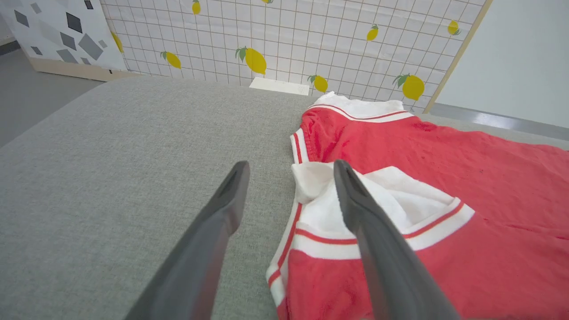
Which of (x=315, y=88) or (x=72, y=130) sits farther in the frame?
(x=315, y=88)

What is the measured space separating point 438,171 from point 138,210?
0.295m

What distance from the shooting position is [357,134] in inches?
10.42

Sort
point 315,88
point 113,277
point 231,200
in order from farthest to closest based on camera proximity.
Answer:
1. point 315,88
2. point 113,277
3. point 231,200

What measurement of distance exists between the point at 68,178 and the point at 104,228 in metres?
0.081

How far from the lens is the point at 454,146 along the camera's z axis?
10.51 inches

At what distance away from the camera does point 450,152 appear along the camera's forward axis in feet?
0.846

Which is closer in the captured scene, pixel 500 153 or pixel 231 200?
pixel 231 200

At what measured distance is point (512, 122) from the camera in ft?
3.276

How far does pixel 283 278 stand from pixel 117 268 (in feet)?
0.383

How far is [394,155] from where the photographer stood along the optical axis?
9.61 inches

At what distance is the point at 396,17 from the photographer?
0.659 metres

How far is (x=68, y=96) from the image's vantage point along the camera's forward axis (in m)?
0.920

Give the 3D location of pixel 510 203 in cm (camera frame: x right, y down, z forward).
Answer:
(22.6, 5.1, 20.5)

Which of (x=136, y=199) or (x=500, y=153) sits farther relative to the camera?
(x=500, y=153)

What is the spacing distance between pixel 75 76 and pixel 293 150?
1.352 meters

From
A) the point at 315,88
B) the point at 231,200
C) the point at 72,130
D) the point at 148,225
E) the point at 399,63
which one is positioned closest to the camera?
the point at 231,200

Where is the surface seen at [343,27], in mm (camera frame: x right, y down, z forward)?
(198, -406, 701)

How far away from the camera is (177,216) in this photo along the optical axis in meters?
0.179

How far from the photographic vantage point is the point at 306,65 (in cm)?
80.4

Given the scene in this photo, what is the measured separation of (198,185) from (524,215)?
1.025ft

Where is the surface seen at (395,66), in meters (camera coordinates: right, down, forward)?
(0.395, -0.302, 0.753)

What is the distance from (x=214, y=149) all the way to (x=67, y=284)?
0.505 ft
